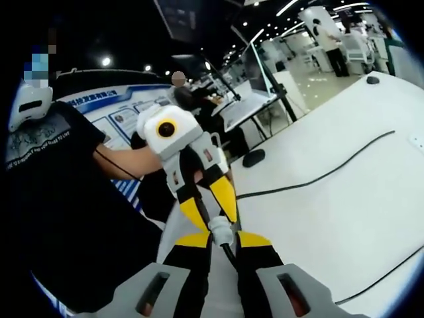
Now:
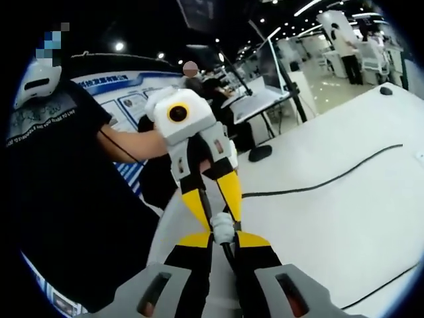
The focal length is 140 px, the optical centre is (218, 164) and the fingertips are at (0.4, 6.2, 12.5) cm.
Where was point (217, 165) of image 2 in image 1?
[208, 172]
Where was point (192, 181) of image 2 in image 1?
[187, 191]
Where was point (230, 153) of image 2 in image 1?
[219, 160]
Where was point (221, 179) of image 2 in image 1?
[213, 185]
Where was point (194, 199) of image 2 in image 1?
[191, 207]
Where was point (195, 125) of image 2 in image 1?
[184, 138]
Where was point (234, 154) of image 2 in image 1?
[223, 160]
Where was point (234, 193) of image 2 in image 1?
[227, 197]
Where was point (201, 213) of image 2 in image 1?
[198, 219]
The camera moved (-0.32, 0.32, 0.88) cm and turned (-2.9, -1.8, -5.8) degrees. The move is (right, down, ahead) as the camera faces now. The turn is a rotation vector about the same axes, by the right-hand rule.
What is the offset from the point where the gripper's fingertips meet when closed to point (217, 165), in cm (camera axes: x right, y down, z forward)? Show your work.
In image 1: (208, 172)
Lens distortion: small
Without the rotation = (208, 172) rotated by (2.9, 1.8, 5.8) degrees = (212, 164)
Parallax in x = 212 − 217 = -5 px, too small to triangulate
Estimated depth ≈ 15.5 cm
Right of the camera = (x − centre x) × depth ÷ focal length = (217 − 218) × 15.5 ÷ 140 = -0.1 cm
Down from the camera = (y − centre y) × depth ÷ focal length = (165 − 164) × 15.5 ÷ 140 = 0.1 cm
From the fingertips = (right, down, depth) − fingertips = (-0.1, 0.1, 15.5) − (0.4, 6.2, 12.5) = (-0.5, -6.1, 3.0) cm
Would the fingertips close on that exact spot? no
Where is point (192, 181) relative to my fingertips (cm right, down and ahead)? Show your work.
In image 1: (187, 191)
Lens distortion: small
Without the rotation = (187, 191) rotated by (2.9, 1.8, 5.8) degrees = (190, 181)
Parallax in x = 190 − 192 = -2 px, too small to triangulate
Estimated depth ≈ 15.3 cm
Right of the camera = (x − centre x) × depth ÷ focal length = (192 − 218) × 15.3 ÷ 140 = -2.8 cm
Down from the camera = (y − centre y) × depth ÷ focal length = (181 − 164) × 15.3 ÷ 140 = 1.9 cm
From the fingertips = (right, down, depth) − fingertips = (-2.8, 1.9, 15.3) − (0.4, 6.2, 12.5) = (-3.2, -4.3, 2.8) cm
Would the fingertips close on that exact spot? no
